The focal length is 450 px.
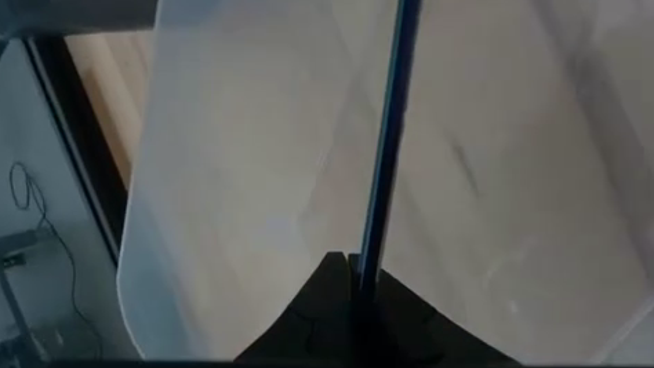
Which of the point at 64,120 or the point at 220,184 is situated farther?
the point at 64,120

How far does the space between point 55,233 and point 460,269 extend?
2390 mm

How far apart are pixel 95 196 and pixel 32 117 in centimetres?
212.7

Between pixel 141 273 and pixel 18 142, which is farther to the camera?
pixel 18 142

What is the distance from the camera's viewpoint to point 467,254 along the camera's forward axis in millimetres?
154

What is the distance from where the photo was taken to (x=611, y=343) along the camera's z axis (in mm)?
134

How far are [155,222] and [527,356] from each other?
20.4 centimetres

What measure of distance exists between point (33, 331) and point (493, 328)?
2.85m

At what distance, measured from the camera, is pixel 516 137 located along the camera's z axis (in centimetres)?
13.8

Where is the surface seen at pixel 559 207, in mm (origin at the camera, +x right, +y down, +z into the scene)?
(70, 7, 135)

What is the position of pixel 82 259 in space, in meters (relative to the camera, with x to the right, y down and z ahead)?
(-1.136, 0.352, 2.017)

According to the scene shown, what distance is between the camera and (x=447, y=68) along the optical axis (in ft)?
0.48

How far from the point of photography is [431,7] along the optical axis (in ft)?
0.48

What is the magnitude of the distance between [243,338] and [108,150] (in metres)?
0.14

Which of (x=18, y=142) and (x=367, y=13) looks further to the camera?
(x=18, y=142)

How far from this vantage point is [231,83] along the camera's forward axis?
20.3 cm

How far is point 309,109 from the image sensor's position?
0.18 m

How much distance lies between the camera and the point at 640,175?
0.12 m

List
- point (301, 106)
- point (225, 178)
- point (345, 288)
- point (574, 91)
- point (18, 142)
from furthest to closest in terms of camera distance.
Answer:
point (18, 142) → point (225, 178) → point (301, 106) → point (574, 91) → point (345, 288)

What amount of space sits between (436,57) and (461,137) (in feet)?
0.09

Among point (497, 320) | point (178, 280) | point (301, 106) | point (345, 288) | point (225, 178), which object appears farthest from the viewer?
point (178, 280)

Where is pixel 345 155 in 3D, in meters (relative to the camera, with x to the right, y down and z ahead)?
(0.007, -0.011, 0.175)

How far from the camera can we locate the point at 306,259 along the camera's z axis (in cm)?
19.7
